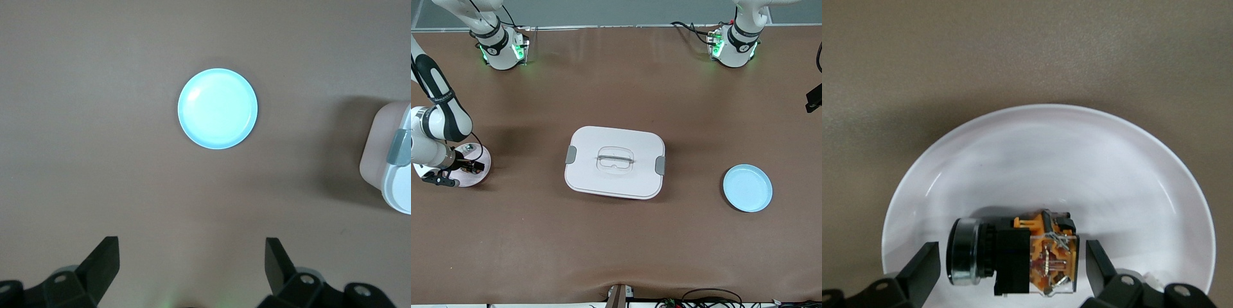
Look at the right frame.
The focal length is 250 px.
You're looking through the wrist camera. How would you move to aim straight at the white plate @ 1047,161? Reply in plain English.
21mm right and 58mm up, then it's aligned.

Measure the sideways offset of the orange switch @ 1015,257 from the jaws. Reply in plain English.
Roughly 3mm right.

